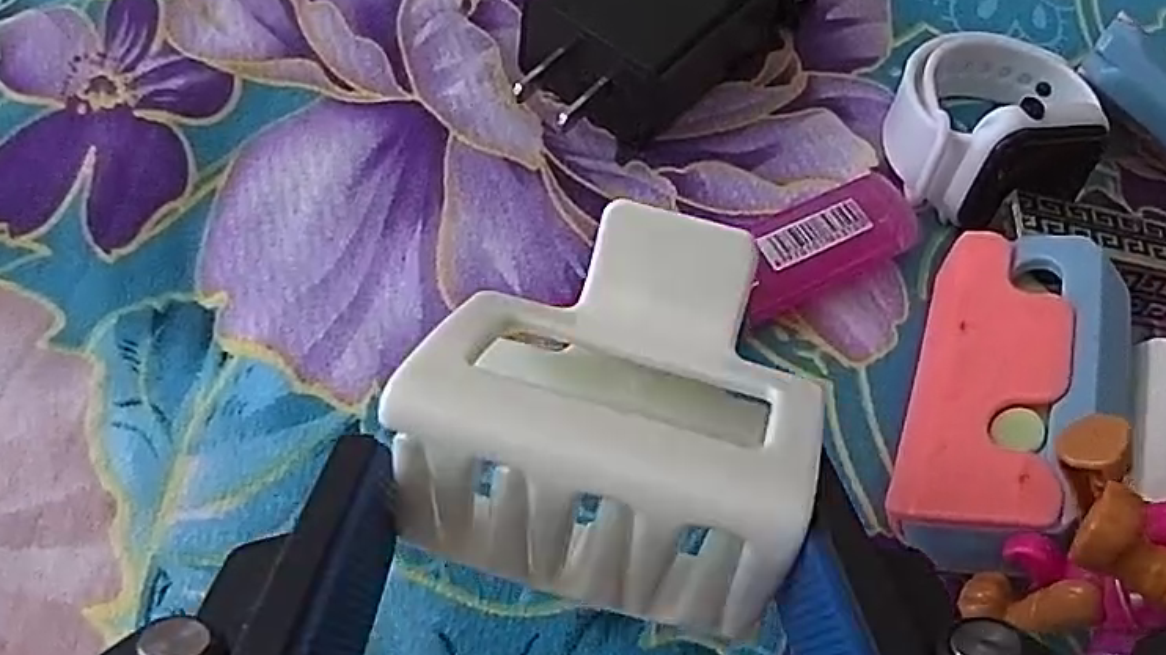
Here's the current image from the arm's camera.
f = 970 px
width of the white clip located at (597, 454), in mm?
Just about 50 millimetres.
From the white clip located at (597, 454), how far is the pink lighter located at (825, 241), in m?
Roughly 0.10 metres.
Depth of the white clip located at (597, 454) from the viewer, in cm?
Its depth is about 10 centimetres.
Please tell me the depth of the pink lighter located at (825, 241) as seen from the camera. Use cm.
Depth: 19 centimetres.
